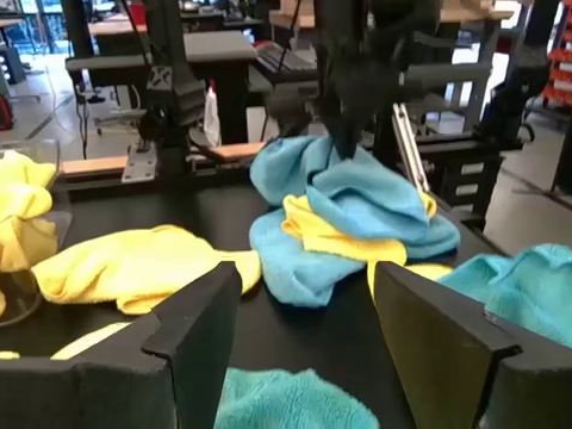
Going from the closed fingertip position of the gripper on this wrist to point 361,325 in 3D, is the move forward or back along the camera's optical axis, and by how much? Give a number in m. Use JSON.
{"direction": "forward", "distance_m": 0.241}

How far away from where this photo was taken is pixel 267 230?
0.46 m

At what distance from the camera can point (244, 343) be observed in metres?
0.33

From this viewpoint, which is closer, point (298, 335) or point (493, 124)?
point (298, 335)

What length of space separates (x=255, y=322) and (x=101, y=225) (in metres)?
0.28

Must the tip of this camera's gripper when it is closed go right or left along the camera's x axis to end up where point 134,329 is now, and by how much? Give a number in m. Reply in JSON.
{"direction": "left", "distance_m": 0.033}

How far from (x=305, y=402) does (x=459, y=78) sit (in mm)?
2459

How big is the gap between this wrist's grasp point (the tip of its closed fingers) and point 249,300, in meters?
0.28

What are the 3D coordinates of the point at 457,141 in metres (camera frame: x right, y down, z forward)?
(0.316, -0.136, 0.727)

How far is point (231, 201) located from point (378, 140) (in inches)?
11.09

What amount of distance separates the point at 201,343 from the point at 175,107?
52.2 cm

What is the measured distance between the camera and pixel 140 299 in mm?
370

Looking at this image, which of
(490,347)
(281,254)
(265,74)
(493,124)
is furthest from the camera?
(265,74)

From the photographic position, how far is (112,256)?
0.40 metres

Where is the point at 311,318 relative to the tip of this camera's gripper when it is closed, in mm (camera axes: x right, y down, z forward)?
(17, 77, 249)

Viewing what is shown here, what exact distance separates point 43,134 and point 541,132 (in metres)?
4.38

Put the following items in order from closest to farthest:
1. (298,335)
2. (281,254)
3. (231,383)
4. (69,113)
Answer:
(231,383)
(298,335)
(281,254)
(69,113)

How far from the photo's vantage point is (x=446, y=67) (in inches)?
88.96

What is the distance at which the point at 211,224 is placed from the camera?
1.656 ft

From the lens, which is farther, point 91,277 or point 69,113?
point 69,113

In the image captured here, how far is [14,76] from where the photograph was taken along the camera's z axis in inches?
176.55

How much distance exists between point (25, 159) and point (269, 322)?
1.066 feet

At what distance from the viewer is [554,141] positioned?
3.15m

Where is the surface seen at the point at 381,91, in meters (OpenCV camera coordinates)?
(0.100, -0.129, 0.409)

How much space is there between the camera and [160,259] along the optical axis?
400mm

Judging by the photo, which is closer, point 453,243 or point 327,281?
point 327,281

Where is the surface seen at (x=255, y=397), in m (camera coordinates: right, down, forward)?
(-0.019, 0.115, 0.240)
